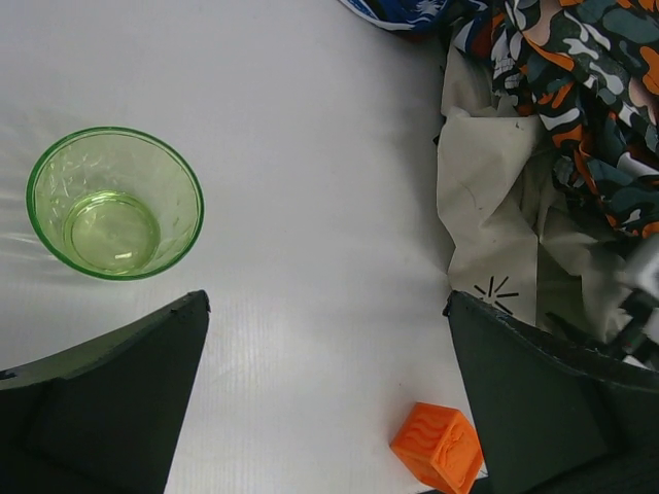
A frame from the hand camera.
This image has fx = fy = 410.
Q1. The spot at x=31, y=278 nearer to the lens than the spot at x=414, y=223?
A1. Yes

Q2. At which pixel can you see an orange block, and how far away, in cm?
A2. x=438, y=445, 33.9 centimetres

